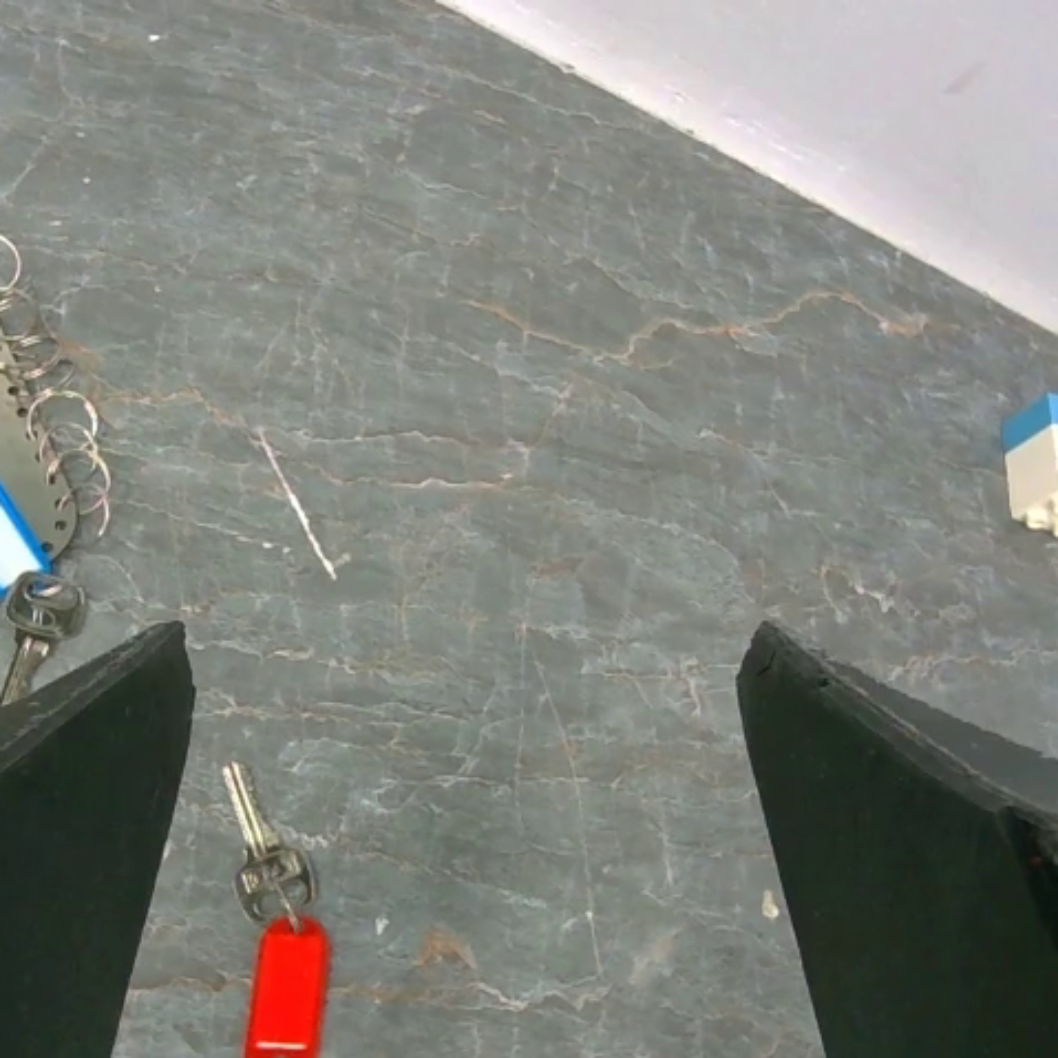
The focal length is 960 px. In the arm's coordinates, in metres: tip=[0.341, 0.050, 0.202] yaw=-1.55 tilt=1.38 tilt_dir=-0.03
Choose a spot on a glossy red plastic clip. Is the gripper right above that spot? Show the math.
Glossy red plastic clip: at (294, 948)
Where the gripper would land: (308, 846)
Offset right in the image ≈ -0.003 m
Offset up in the image ≈ -0.032 m
Image right, in the arm's axes = (cos(yaw), sin(yaw)) = (cos(-1.55), sin(-1.55)) = (0.021, -1.000)
Image up, in the arm's axes = (-sin(yaw), cos(yaw)) = (1.000, 0.021)
Move = offset right · image right + offset up · image up = -0.003 · (0.021, -1.000) + (-0.032) · (1.000, 0.021) = (-0.032, 0.002) m
Target = tip + move = (0.341, 0.050) + (-0.032, 0.002) = (0.309, 0.052) m
Length of the move = √((-0.032)² + 0.002²) = 0.032 m
Lined up (within 0.02 m)? 0.032 ≥ 0.02, so no
